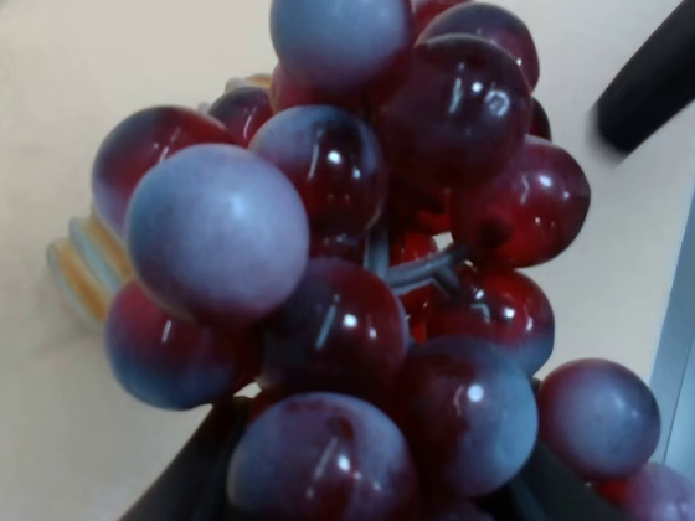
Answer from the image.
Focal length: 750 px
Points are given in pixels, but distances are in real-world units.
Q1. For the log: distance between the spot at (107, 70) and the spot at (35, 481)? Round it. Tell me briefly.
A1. Just about 0.20m.

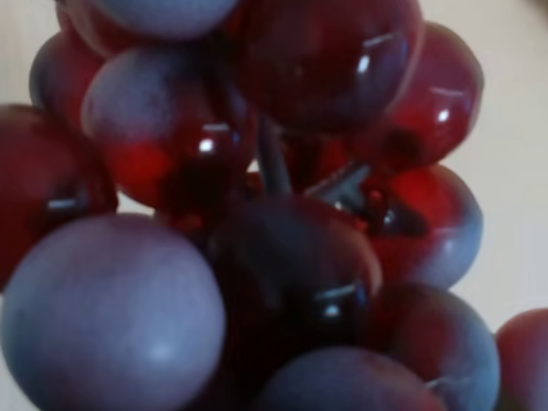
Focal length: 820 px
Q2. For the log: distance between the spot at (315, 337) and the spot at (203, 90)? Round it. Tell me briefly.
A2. Just about 0.03m.

